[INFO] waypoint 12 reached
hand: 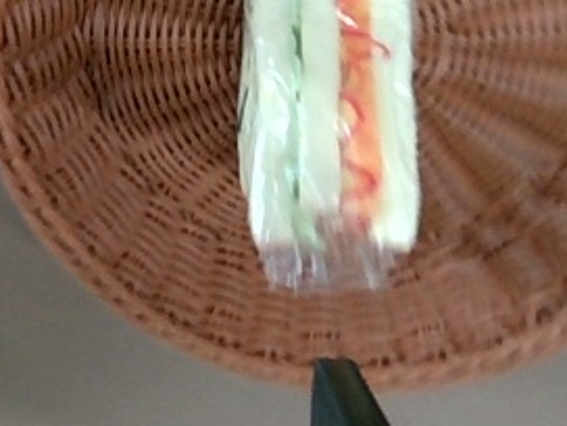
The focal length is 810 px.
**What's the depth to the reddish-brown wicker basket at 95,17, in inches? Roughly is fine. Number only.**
13

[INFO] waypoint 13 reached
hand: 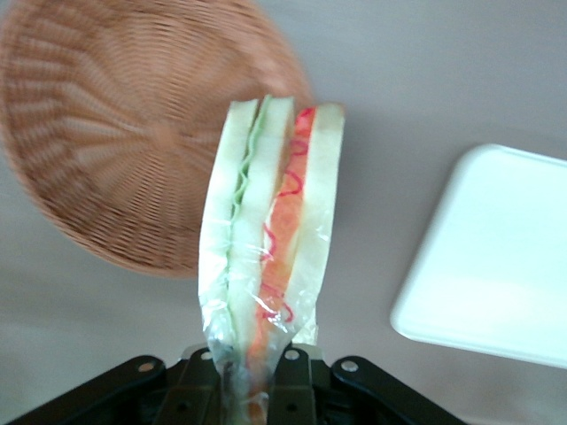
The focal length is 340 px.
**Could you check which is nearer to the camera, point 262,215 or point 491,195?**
point 262,215

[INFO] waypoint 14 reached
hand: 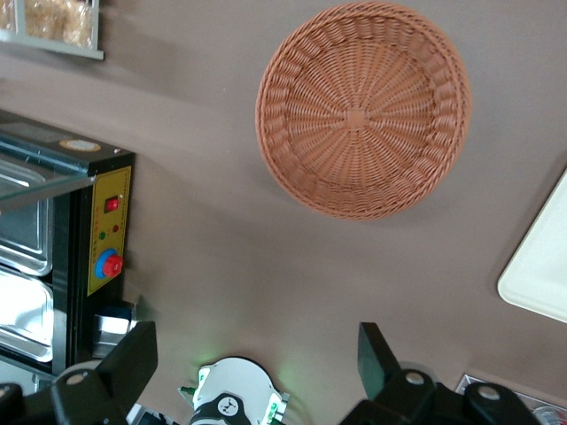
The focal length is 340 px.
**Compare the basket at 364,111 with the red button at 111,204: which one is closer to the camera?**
basket

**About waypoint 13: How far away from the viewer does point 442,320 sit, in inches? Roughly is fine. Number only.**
18

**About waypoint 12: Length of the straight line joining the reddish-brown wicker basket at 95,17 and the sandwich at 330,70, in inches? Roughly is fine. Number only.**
5

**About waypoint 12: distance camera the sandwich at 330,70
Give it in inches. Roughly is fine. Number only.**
10

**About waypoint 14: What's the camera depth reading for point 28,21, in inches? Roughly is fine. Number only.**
20

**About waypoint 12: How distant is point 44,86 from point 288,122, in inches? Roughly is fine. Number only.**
5

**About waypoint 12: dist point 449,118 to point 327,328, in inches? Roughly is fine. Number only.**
4

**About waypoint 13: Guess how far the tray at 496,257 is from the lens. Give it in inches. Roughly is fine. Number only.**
16

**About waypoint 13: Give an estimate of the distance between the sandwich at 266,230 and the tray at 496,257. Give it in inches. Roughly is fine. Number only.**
15

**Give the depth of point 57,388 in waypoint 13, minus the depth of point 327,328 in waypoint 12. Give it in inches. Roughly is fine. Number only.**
6

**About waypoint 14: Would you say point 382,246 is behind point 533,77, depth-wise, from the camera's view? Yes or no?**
yes

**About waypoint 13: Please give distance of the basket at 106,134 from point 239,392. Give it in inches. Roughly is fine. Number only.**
13

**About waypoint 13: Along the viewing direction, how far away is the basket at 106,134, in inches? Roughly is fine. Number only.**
14

